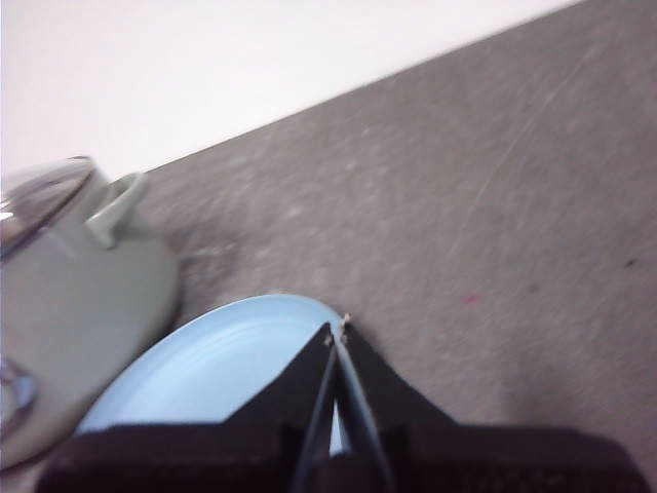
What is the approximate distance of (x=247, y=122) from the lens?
2.506ft

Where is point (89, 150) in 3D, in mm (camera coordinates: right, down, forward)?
(-426, -163, 803)

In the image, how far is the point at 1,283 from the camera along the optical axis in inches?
11.06

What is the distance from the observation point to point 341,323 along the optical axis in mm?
294

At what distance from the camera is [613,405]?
20.7cm

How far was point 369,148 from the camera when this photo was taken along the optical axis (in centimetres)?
53.1

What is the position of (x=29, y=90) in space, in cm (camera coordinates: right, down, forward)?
(-49.4, -24.8, 74.5)

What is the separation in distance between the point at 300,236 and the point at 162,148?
473 millimetres

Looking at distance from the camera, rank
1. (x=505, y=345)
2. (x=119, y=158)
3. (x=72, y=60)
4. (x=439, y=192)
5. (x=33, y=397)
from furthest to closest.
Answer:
(x=119, y=158) → (x=72, y=60) → (x=439, y=192) → (x=33, y=397) → (x=505, y=345)

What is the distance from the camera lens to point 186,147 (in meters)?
0.794

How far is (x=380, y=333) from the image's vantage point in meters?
0.298

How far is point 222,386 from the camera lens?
31.3cm

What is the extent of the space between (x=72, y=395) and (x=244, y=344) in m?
0.117

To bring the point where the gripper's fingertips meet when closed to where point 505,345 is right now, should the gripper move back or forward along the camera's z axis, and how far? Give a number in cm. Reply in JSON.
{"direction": "forward", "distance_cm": 12.0}

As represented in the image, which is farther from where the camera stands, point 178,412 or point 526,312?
point 178,412

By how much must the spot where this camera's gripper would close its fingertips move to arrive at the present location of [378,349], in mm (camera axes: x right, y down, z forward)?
(26, 39, 154)

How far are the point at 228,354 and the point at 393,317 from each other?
0.125m

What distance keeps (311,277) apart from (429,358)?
140 millimetres

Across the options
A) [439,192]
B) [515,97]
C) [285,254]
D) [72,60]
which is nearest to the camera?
[439,192]

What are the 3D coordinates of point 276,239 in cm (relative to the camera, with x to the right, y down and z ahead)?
(-5.9, -0.5, 45.3)

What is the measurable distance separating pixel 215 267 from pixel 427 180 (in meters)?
0.222

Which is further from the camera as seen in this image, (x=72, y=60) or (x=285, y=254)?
(x=72, y=60)

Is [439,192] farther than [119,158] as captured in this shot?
No

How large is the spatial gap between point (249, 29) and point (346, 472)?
28.09 inches

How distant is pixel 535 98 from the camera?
1.513 ft

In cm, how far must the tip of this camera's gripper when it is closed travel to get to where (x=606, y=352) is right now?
16.4

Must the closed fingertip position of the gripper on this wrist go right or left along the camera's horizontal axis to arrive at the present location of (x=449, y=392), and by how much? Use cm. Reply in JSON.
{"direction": "right", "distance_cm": 5.9}
